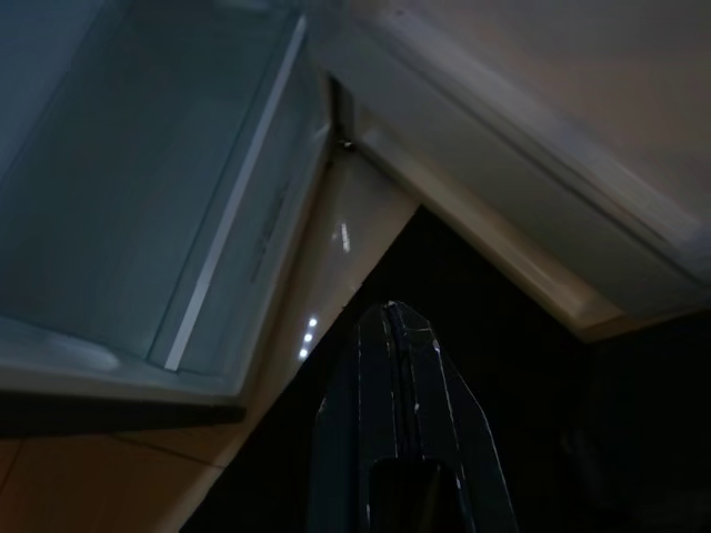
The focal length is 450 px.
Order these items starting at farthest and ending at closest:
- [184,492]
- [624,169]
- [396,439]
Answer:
[184,492] → [624,169] → [396,439]

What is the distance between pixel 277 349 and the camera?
2.161ft

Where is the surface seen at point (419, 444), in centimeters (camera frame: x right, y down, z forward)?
(0.9, 2.6, 6.5)

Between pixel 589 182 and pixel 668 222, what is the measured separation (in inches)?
2.56

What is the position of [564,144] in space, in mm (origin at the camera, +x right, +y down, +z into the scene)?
(158, -95, 339)

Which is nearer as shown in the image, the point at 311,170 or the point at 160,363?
the point at 160,363

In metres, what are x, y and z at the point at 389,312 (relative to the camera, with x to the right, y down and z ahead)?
(0.006, 0.010, 0.095)

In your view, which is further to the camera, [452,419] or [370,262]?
[370,262]

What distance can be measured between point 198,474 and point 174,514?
58mm

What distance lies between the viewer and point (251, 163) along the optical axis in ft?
1.373

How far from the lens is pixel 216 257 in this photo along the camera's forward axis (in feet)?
1.335

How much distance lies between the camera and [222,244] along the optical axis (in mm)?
410

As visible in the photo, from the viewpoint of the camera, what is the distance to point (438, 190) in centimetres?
66.4

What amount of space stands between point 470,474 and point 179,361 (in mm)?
376

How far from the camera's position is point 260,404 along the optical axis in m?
0.634

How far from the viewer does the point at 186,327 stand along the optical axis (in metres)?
0.394

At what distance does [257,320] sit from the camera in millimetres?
585

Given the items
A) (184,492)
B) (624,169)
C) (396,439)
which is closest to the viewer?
(396,439)

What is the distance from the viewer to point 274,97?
0.429 meters

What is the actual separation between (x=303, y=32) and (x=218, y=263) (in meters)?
0.251

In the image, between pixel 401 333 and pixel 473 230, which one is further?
pixel 473 230

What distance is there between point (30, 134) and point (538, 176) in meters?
0.528

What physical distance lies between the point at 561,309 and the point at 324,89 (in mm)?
454
